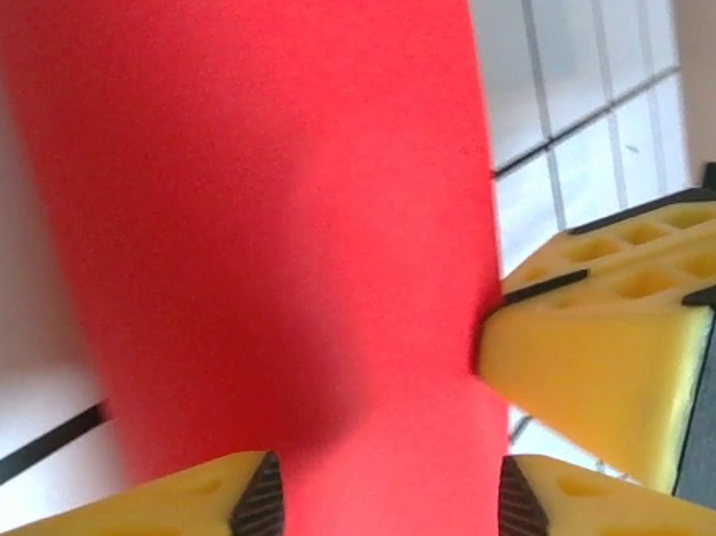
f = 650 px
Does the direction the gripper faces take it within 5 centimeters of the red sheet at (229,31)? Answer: no
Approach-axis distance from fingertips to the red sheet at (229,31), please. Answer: 1.3 inches ahead.
